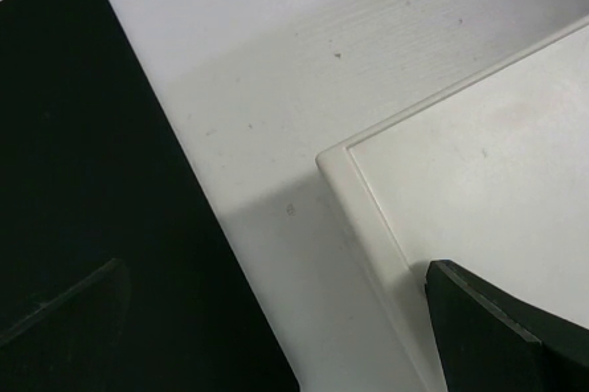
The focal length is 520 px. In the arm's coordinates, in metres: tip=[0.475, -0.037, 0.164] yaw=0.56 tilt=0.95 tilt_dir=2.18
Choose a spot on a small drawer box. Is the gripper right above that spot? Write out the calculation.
Small drawer box: at (557, 155)
Going straight down, the gripper lands at: (306, 259)
Error right in the picture: about 0.079 m
Error up in the picture: about 0.032 m
Picture right, in the arm's axes = (cos(yaw), sin(yaw)) = (cos(0.56), sin(0.56)) = (0.847, 0.531)
Picture up, in the arm's axes = (-sin(yaw), cos(yaw)) = (-0.531, 0.847)
Move = error right * picture right + error up * picture up = 0.079 * (0.847, 0.531) + 0.032 * (-0.531, 0.847) = (0.050, 0.069) m
New position = tip + move = (0.475, -0.037) + (0.050, 0.069) = (0.525, 0.032) m
Distance to move = sqrt(0.050^2 + 0.069^2) = 0.085 m
Lined up (within 0.02 m)? 0.085 >= 0.02, so no
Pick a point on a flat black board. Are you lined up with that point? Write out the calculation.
Flat black board: at (28, 182)
Going straight down, the gripper lands at: (306, 259)
Error right in the picture: about -0.169 m
Error up in the picture: about 0.048 m
Picture right, in the arm's axes = (cos(yaw), sin(yaw)) = (cos(0.56), sin(0.56)) = (0.847, 0.531)
Picture up, in the arm's axes = (-sin(yaw), cos(yaw)) = (-0.531, 0.847)
Move = error right * picture right + error up * picture up = -0.169 * (0.847, 0.531) + 0.048 * (-0.531, 0.847) = (-0.169, -0.049) m
New position = tip + move = (0.475, -0.037) + (-0.169, -0.049) = (0.306, -0.086) m
Distance to move = sqrt((-0.169)^2 + (-0.049)^2) = 0.176 m
Lined up (within 0.02 m)? 0.176 >= 0.02, so no
